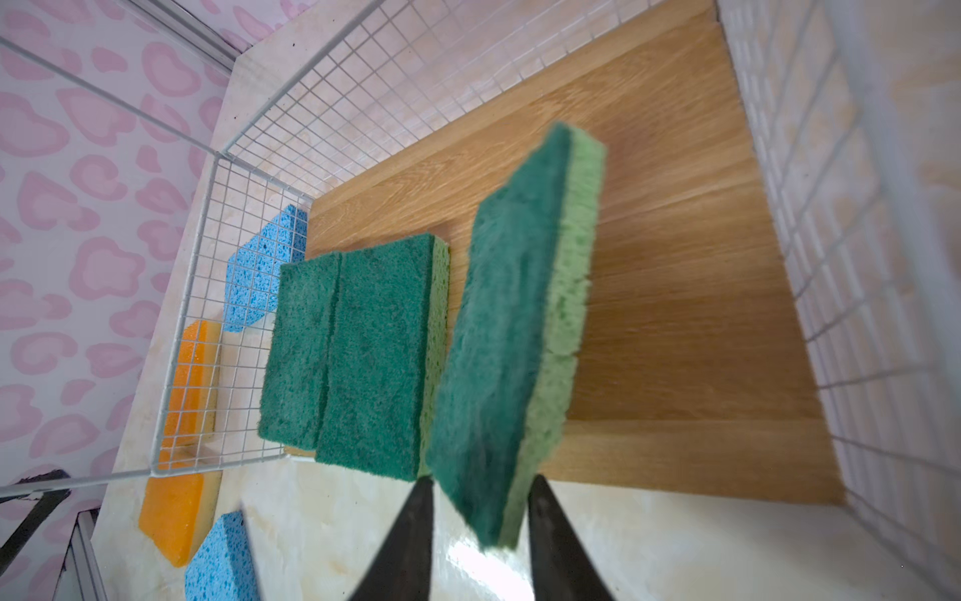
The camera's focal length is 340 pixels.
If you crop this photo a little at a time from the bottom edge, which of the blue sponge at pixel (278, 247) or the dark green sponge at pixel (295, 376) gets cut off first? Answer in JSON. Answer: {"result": "the dark green sponge"}
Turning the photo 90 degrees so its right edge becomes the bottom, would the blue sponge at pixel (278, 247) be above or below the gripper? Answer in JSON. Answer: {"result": "above"}
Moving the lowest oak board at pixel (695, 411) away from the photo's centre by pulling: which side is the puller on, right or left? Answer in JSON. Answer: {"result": "right"}
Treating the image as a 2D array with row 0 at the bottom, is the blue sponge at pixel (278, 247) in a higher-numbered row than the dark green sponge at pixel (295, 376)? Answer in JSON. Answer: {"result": "yes"}
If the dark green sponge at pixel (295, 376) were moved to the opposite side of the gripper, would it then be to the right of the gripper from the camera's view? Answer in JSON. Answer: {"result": "yes"}
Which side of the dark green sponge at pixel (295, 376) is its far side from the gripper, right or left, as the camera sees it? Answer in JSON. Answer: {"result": "left"}
